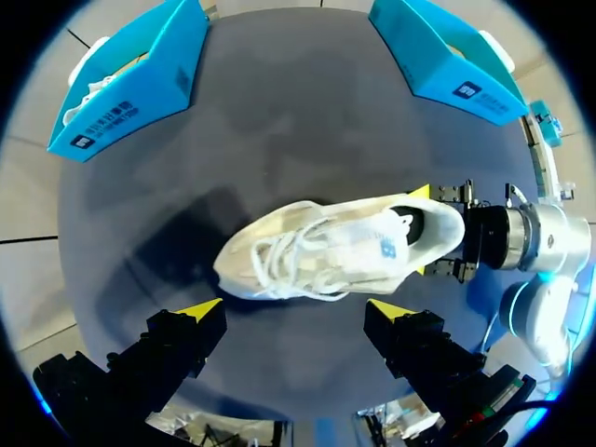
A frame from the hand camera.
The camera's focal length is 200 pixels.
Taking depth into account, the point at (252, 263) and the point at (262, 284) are 0.9 in apart.
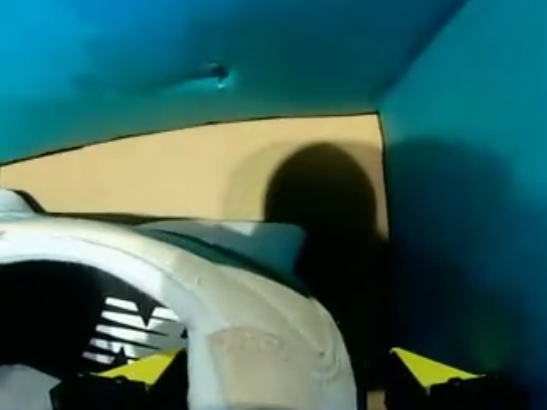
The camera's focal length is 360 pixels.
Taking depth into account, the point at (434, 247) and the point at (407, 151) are 1.6 in apart.
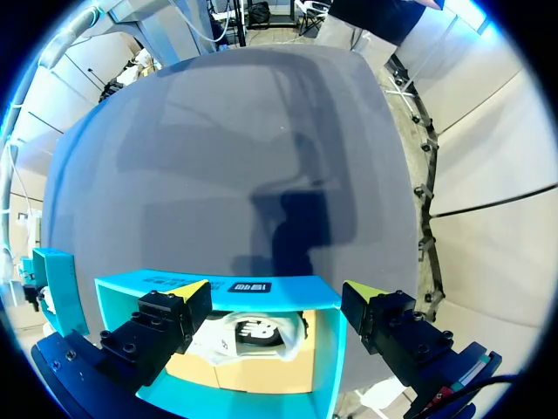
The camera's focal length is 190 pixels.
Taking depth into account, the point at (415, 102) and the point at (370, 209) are 76.0 in apart.
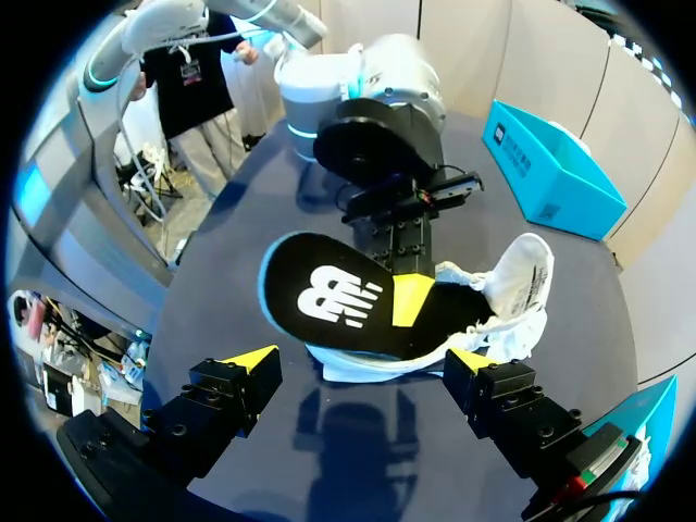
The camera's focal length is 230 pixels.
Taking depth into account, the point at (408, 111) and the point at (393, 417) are 11.7 in apart.
